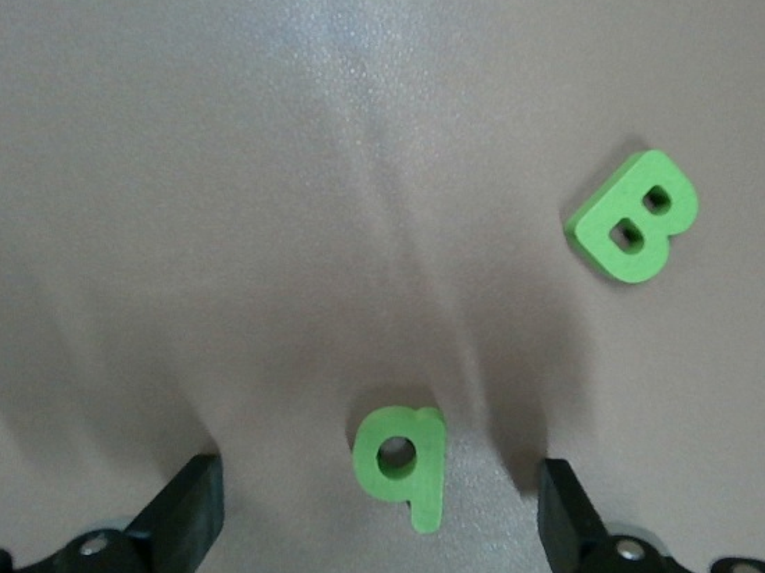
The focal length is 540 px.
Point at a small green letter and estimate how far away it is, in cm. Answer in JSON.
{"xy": [416, 481], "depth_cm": 14.2}
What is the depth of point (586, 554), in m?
0.112
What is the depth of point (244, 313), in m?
0.140
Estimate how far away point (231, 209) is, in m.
0.137
